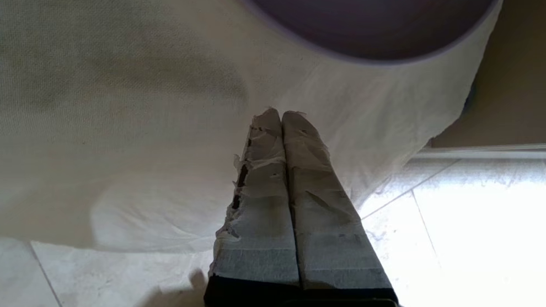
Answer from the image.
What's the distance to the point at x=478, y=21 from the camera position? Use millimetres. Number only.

198

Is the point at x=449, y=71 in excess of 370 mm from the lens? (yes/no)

No

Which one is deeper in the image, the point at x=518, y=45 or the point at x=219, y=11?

point at x=518, y=45

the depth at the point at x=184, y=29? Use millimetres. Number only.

176

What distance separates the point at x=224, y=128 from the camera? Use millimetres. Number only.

202

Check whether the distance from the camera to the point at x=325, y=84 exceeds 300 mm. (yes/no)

No

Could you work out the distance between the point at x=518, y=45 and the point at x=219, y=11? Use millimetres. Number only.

206

